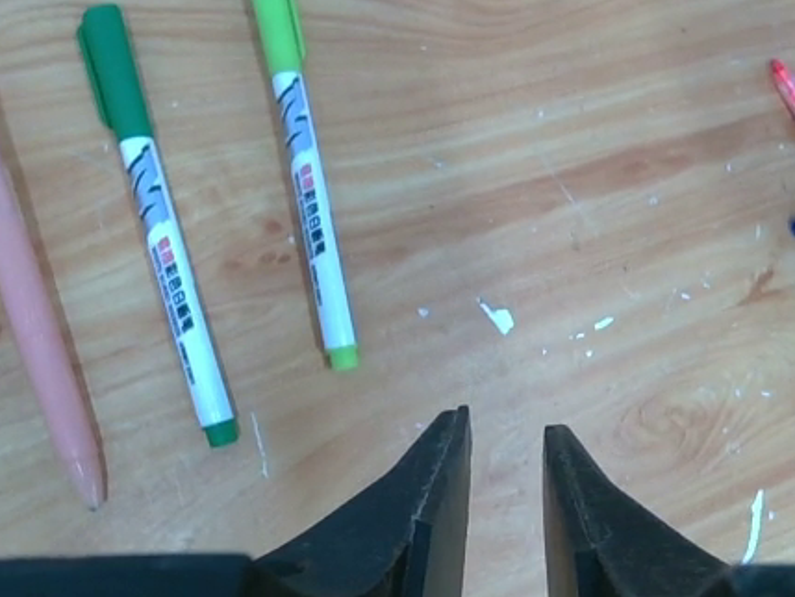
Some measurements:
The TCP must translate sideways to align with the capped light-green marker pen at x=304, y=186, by 68 mm to the left.
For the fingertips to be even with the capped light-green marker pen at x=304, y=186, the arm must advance 108 mm.
